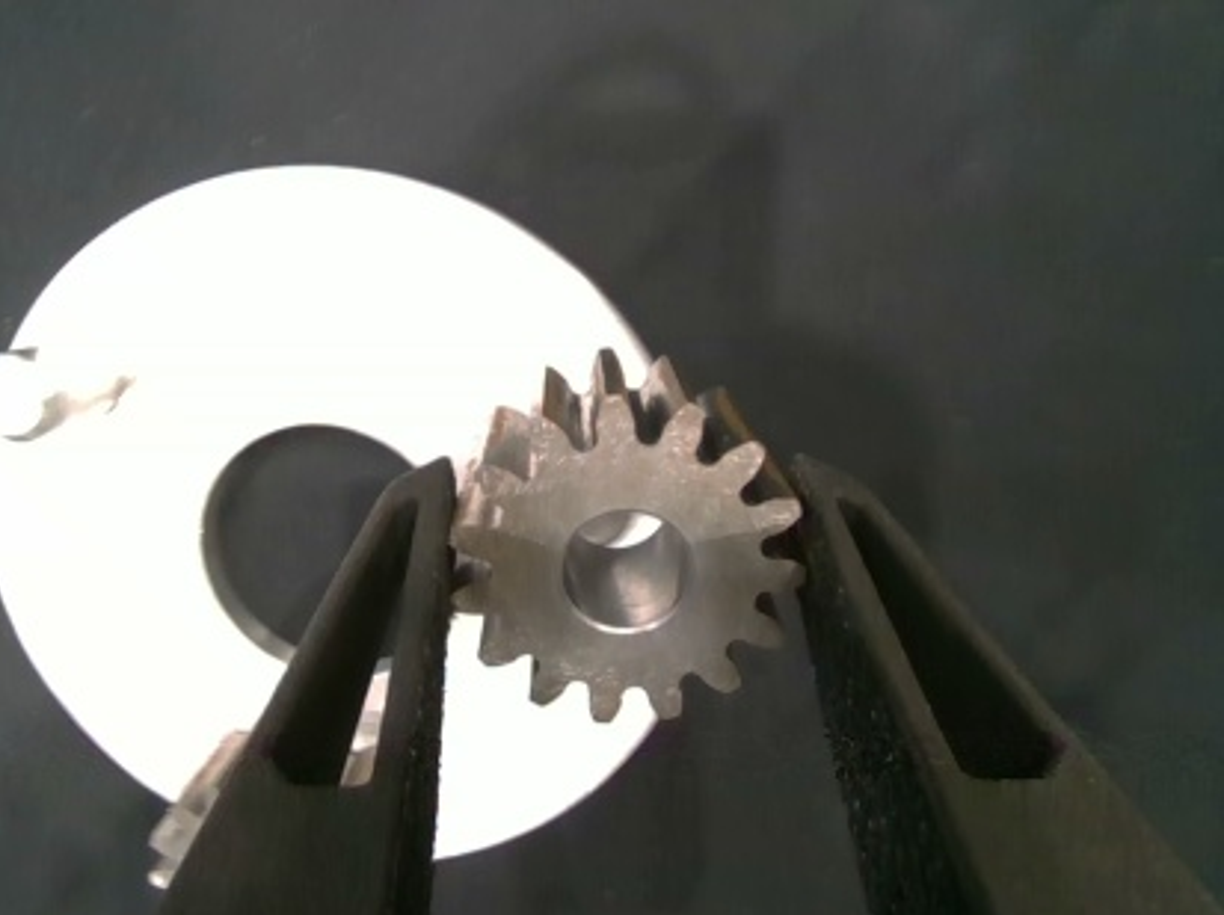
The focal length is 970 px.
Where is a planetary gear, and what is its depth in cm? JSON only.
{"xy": [626, 570], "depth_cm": 11.6}
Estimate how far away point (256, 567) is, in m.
0.19
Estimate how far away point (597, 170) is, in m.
0.16
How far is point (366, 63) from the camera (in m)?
0.16
